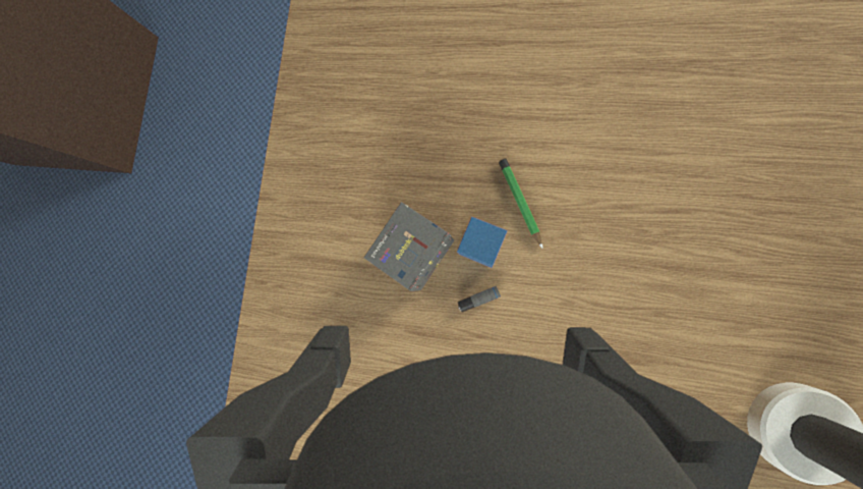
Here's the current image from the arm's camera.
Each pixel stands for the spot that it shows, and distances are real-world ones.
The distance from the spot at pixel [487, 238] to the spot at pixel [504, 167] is 10 cm.
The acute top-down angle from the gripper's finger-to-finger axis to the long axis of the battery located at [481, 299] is 23°.
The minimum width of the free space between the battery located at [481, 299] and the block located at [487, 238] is 2 cm.
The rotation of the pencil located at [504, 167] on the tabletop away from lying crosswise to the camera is 68°.
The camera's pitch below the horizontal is 79°.
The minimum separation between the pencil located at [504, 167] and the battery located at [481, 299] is 7 cm.
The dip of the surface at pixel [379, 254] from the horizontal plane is 0°.
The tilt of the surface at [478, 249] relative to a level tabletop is 0°.
